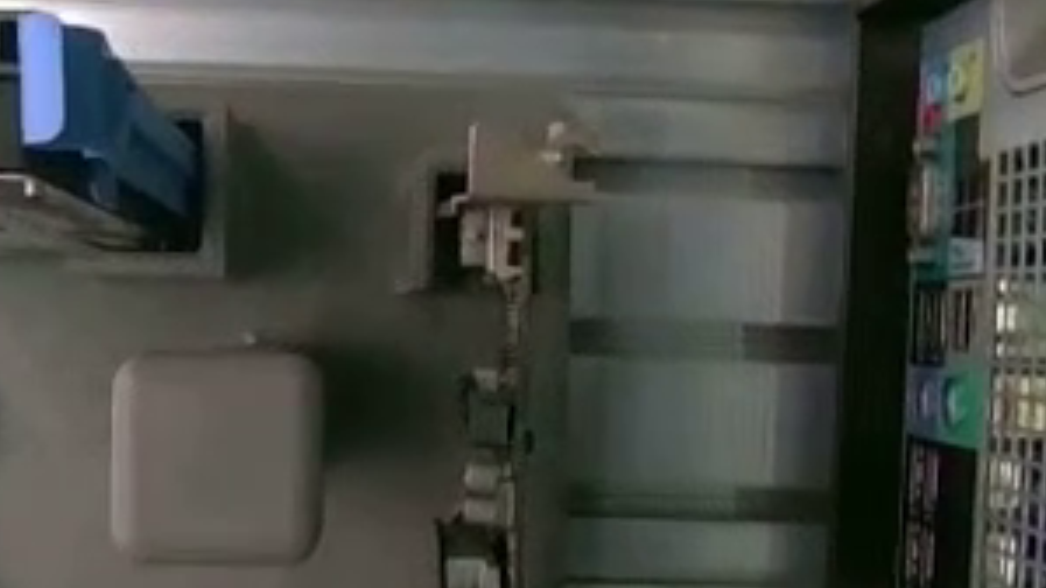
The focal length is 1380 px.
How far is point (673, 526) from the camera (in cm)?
33.9
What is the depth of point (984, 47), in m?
0.287
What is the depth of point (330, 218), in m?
0.329
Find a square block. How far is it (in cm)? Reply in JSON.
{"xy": [222, 435], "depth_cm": 19.0}
